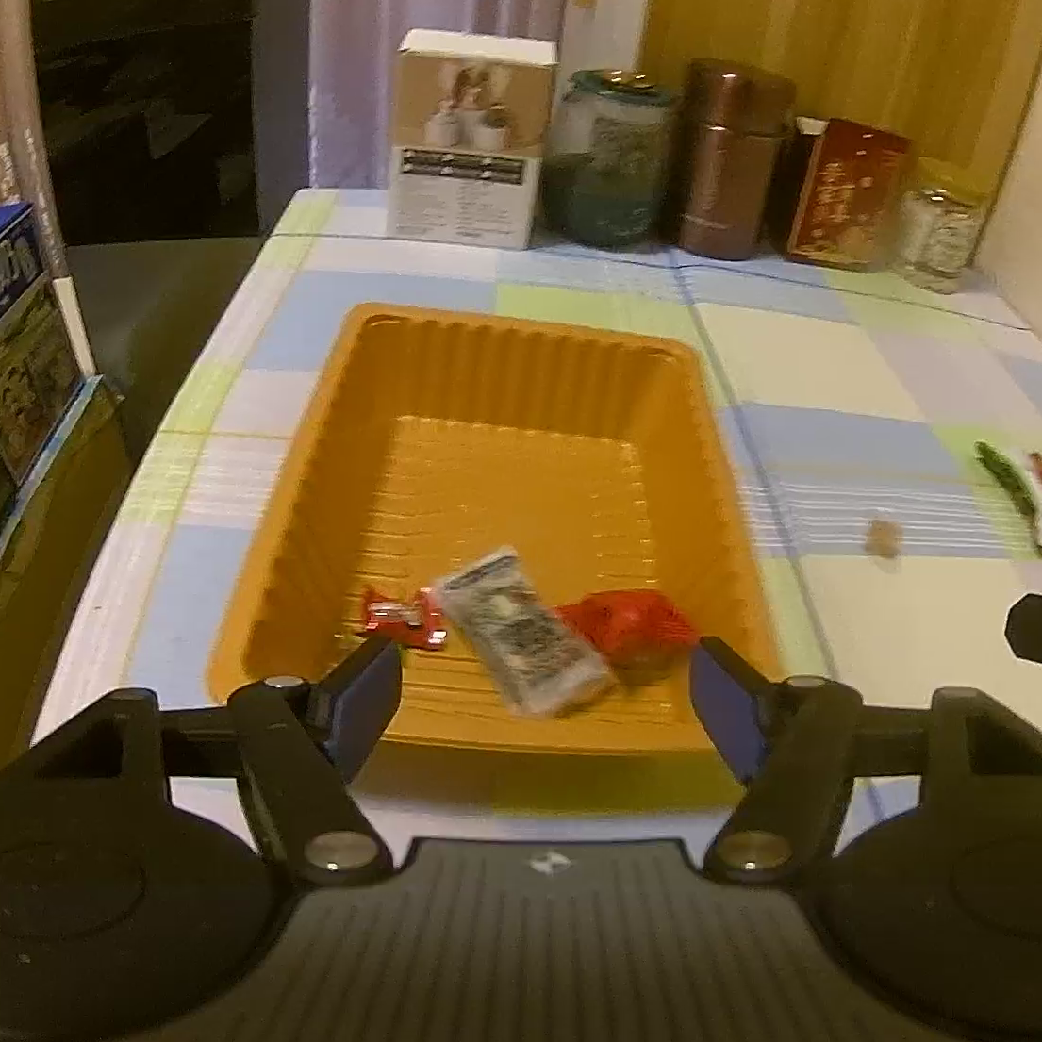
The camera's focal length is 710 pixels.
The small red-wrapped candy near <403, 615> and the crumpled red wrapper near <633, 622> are 104 mm apart.
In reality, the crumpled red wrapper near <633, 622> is 38 mm wide.
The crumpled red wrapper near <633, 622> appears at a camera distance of 297 mm.
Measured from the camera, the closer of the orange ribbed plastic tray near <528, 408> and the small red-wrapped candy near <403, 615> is the small red-wrapped candy.
